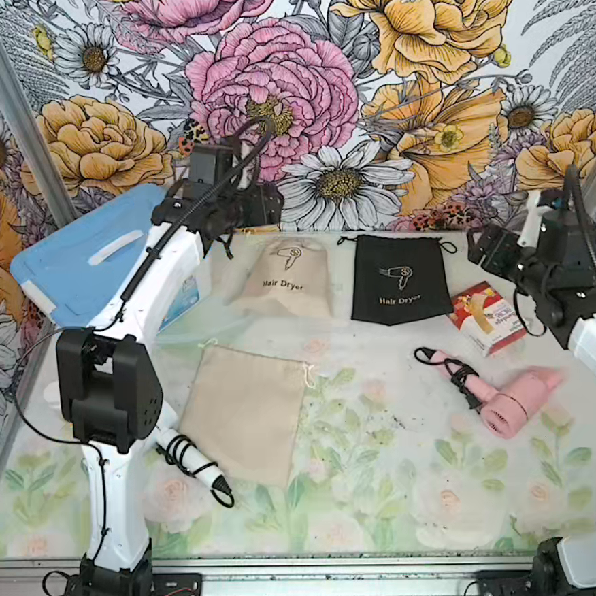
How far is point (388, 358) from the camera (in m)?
1.022
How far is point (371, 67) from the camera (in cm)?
97.4
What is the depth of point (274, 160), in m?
1.128
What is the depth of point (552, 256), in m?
0.661
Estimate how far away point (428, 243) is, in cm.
121.5
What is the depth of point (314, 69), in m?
0.974
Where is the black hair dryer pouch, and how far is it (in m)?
(401, 277), 1.156 m
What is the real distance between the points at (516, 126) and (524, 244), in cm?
43.2
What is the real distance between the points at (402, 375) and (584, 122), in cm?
63.5
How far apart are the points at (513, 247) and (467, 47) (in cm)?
41.8
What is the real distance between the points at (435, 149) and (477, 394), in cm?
51.9
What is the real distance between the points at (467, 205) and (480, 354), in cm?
38.7
